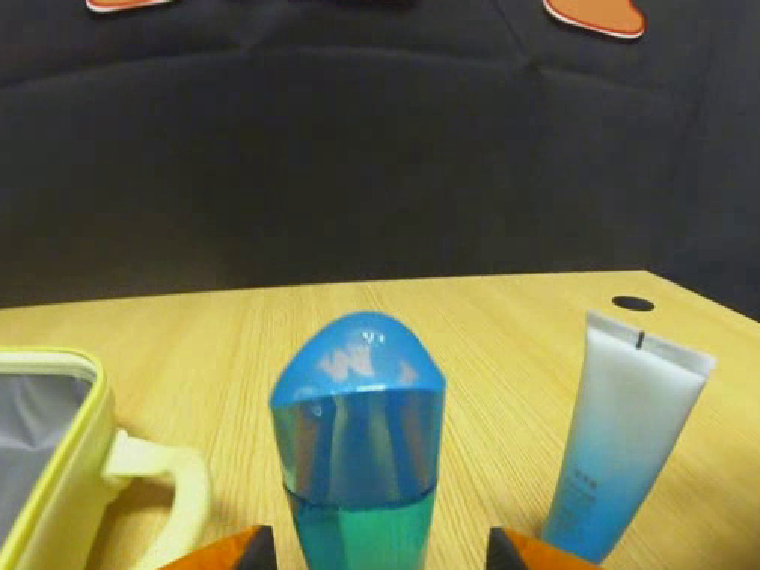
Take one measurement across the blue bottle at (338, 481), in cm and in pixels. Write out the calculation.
Physical size ≈ 3.5 cm
Edge pixels: (283, 477), (435, 490)
Apparent size = sqrt((435 - 283)^2 + (490 - 477)^2) = 153 px
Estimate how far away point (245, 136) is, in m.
0.50
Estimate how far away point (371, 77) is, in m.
0.48
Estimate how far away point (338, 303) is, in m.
0.55
